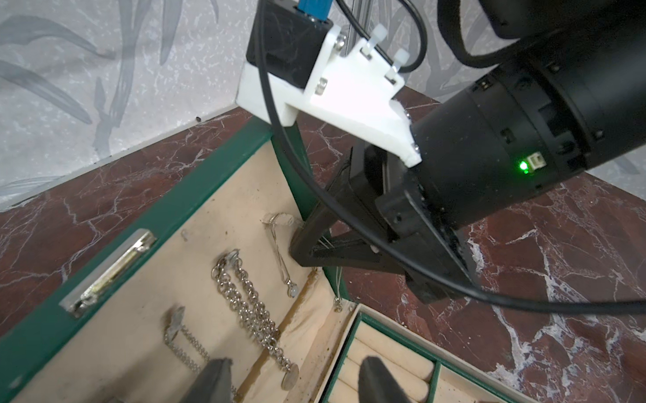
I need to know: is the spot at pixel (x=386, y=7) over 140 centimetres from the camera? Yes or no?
no
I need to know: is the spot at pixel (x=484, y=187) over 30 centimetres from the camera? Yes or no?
no
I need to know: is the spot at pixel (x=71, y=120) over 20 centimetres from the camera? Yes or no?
yes
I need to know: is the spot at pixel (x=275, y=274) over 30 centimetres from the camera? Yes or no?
no
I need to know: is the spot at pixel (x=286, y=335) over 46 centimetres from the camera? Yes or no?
no
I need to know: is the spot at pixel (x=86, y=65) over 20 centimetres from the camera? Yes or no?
yes
